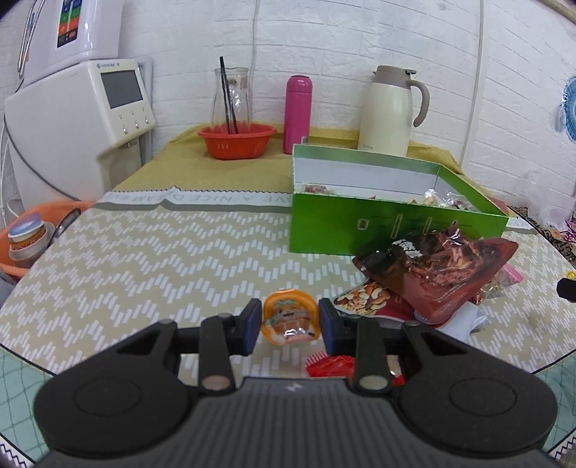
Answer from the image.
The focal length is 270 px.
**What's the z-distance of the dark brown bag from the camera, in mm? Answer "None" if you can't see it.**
185

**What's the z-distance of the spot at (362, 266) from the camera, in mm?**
270

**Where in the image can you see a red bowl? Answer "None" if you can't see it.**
(236, 140)

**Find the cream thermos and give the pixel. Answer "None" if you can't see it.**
(391, 112)

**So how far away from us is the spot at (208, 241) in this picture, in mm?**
293

